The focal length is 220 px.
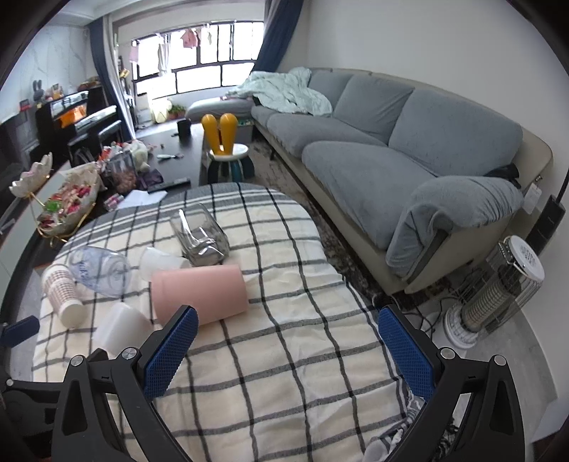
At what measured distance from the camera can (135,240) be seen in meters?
0.341

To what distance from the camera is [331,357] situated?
0.748 ft

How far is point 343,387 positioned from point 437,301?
0.898 metres

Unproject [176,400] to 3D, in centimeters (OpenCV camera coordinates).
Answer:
(-12.2, 17.2, 17.3)

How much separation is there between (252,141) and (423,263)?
6.884 ft

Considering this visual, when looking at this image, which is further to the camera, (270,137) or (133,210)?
(270,137)

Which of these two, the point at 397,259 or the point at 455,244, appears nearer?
the point at 455,244

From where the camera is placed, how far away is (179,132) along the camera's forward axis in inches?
43.43

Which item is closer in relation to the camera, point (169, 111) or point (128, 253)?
point (128, 253)

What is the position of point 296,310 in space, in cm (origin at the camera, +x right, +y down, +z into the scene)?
(1.1, 8.4, 27.3)

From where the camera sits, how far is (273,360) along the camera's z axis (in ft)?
0.733

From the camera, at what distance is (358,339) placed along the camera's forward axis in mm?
244

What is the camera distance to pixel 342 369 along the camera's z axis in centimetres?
21.7

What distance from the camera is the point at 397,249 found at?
53.4 cm

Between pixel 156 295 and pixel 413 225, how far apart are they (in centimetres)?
51.3

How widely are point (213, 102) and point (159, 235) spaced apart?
7.723 ft

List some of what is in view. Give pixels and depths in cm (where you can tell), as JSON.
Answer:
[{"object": "checked tablecloth", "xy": [277, 355], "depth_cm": 22.8}, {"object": "piano", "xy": [85, 120]}, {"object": "dark coffee table", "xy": [170, 149], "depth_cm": 94.7}, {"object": "rumpled blanket", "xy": [284, 92], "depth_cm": 178.7}, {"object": "curtained window", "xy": [199, 57]}, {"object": "long grey sofa", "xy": [373, 141]}]

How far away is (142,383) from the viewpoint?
0.052 metres
